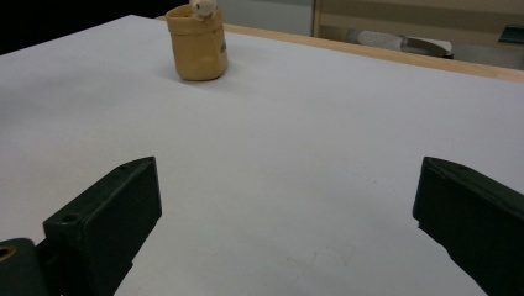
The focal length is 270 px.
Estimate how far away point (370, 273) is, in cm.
15.7
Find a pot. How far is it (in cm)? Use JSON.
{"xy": [197, 43], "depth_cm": 32.0}
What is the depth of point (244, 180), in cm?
21.6
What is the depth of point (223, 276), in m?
0.159
